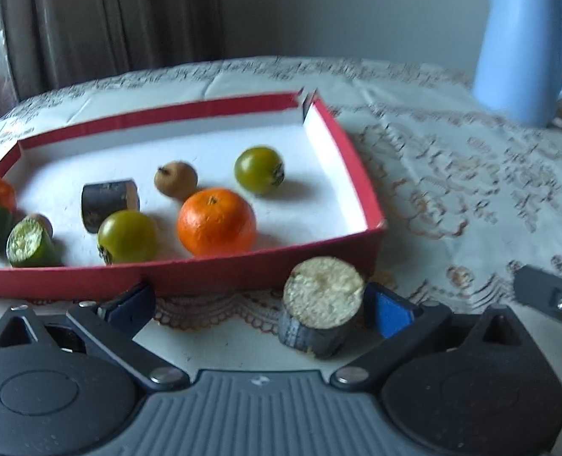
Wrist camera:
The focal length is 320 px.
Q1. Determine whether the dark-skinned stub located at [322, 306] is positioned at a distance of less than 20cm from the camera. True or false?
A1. true

